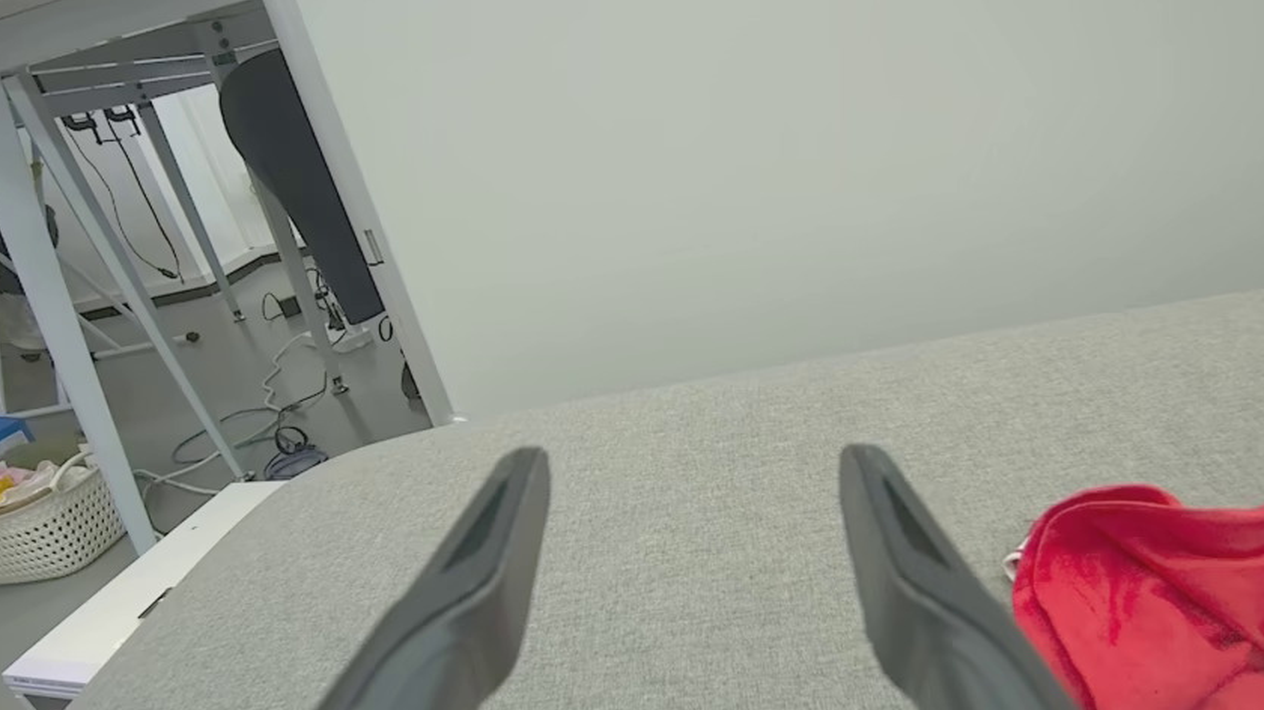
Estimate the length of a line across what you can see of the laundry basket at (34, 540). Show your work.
Real span ≈ 13.7 cm
Opposite edges: (15, 507), (55, 577)
Apparent span = √((55 − 15)² + (577 − 507)²) = 81 px
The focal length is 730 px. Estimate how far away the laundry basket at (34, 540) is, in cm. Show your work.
Depth = focal length × real span ÷ apparent span = 730 × 13.7 ÷ 81 = 123.5 cm
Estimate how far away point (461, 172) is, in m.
0.682
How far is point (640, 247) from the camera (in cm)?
70.8
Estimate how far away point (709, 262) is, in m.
0.711
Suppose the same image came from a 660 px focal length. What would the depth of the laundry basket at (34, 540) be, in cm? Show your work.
Depth = focal length × real span ÷ apparent span = 660 × 13.7 ÷ 81 = 111.6 cm
